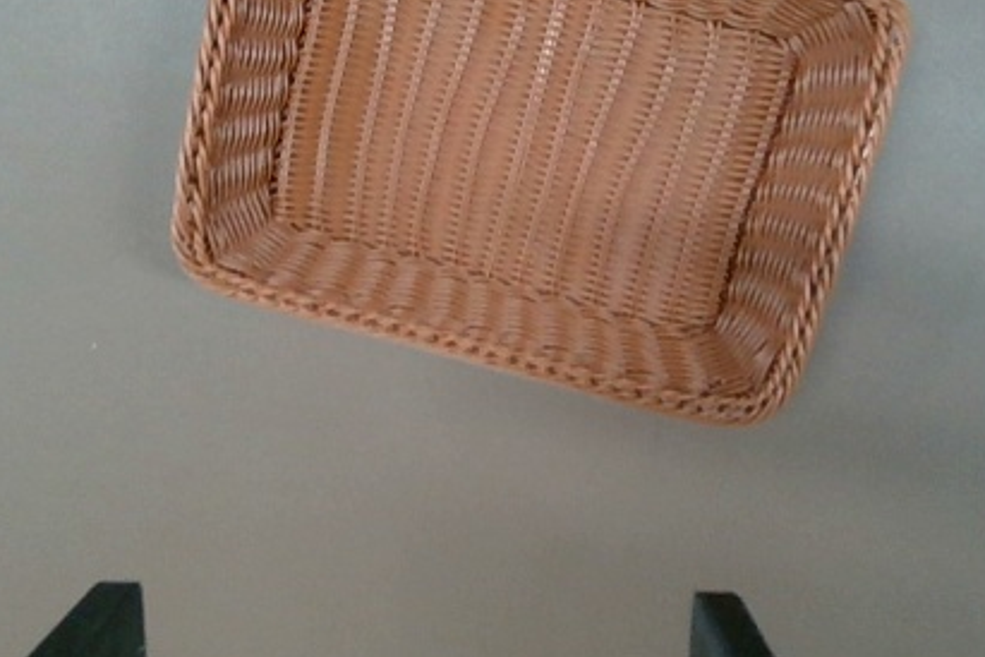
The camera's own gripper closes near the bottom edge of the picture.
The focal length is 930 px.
Does the brown basket @ (x=542, y=125) lie left or right of the jaws?
right
In the end effector frame, what up/down move lines me up with the brown basket @ (x=542, y=125) (inches)?
up: 4.9 in
Depth estimate for the brown basket @ (x=542, y=125), please. Measure in inches.
20.9 in
